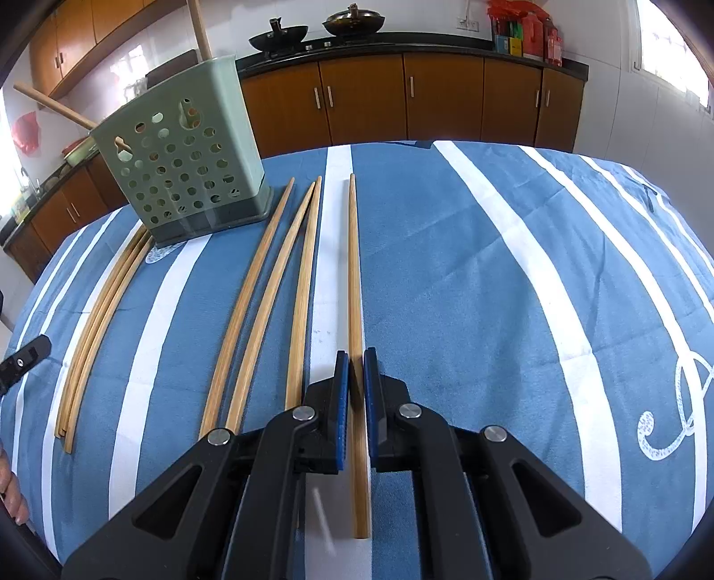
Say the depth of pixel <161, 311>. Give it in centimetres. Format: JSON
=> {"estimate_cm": 16.8}
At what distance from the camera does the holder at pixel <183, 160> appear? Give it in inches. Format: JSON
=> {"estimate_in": 6.5}
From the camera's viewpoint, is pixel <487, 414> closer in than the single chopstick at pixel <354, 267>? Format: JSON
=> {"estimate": true}
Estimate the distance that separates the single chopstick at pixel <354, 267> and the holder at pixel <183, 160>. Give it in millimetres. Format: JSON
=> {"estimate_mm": 160}
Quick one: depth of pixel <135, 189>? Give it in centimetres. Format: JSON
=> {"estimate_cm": 17.3}
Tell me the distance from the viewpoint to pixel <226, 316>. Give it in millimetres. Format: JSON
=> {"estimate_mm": 159}
